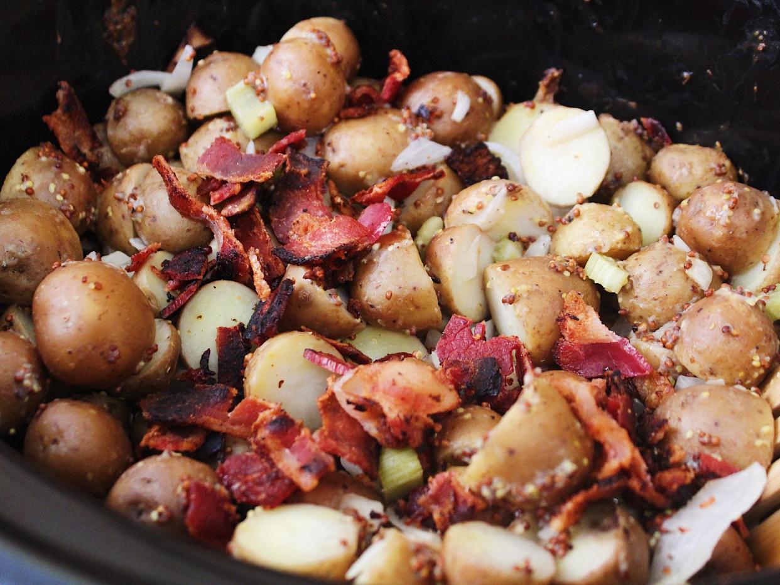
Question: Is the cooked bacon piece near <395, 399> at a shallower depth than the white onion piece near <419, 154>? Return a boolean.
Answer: True

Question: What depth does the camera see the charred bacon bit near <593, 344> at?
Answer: 34.5 cm

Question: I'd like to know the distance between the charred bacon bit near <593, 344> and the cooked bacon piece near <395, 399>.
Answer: 7.1 cm

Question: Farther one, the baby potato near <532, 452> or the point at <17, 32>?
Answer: The point at <17, 32>

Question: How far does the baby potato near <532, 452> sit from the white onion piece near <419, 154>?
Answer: 14.2 cm

